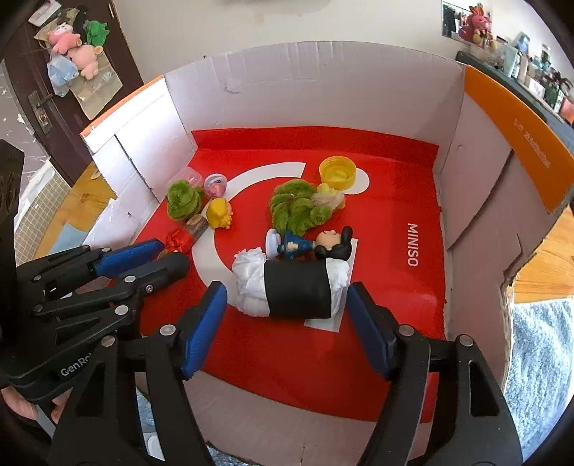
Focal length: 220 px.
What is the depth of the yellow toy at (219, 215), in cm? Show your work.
Real size ~ 2.2 cm
Endpoints: (219, 197), (219, 227)
Apparent size = 227 - 197 = 30 px
Distance = focal length * real size / apparent size = 220 * 2.2 / 30 = 16.1 cm
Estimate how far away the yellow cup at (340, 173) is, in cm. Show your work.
Real size ~ 2.9 cm
Endpoints: (319, 173), (355, 173)
Apparent size = 355 - 319 = 36 px
Distance = focal length * real size / apparent size = 220 * 2.9 / 36 = 17.7 cm
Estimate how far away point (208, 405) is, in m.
0.088
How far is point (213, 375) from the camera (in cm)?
10.3
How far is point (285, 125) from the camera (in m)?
0.192
